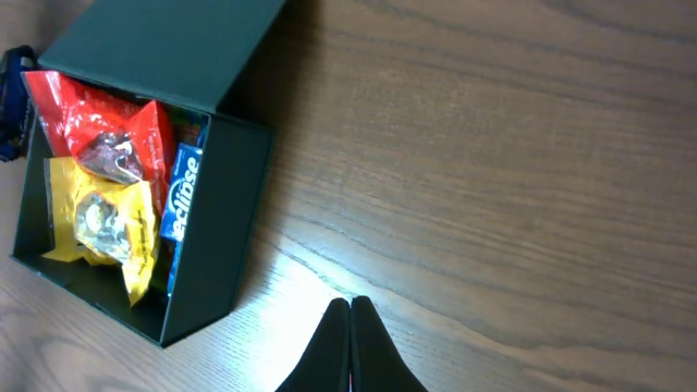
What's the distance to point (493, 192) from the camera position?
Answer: Looks like 0.255m.
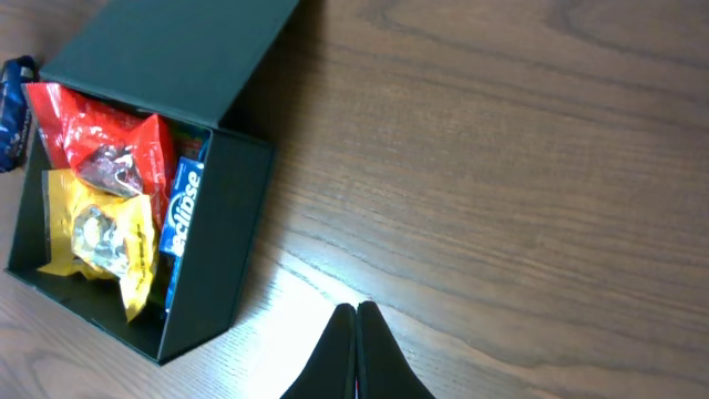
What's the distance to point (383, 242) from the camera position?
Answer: Looks like 0.287m.
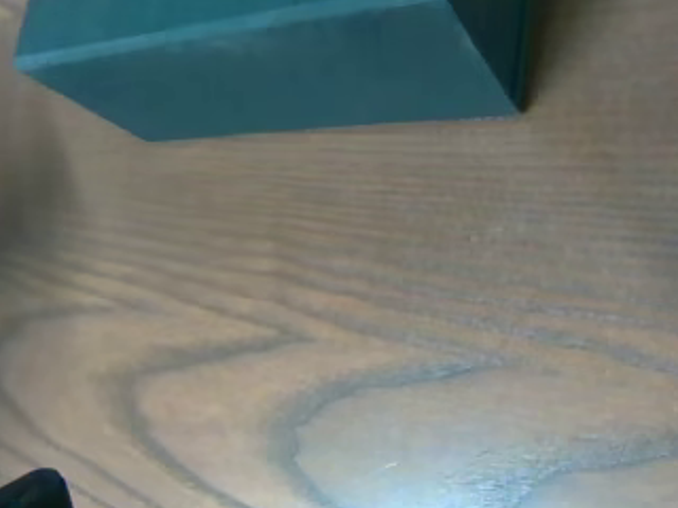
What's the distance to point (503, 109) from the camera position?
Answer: Looks like 0.262m.
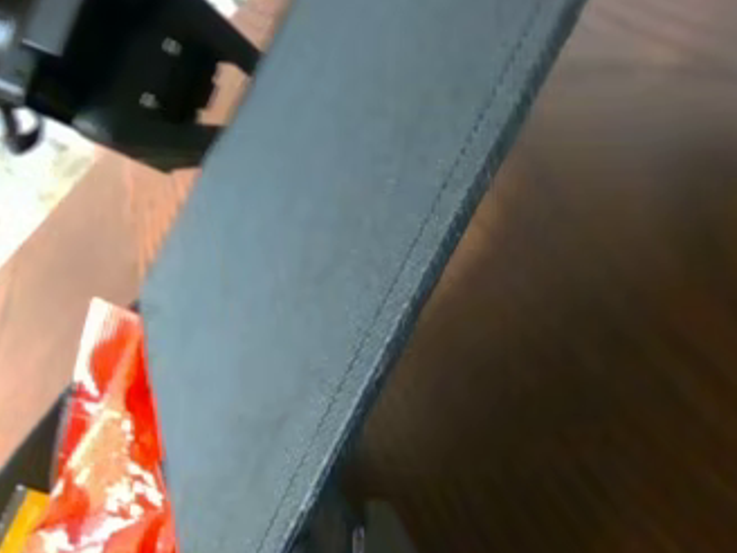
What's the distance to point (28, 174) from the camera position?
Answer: Looks like 1.169m.
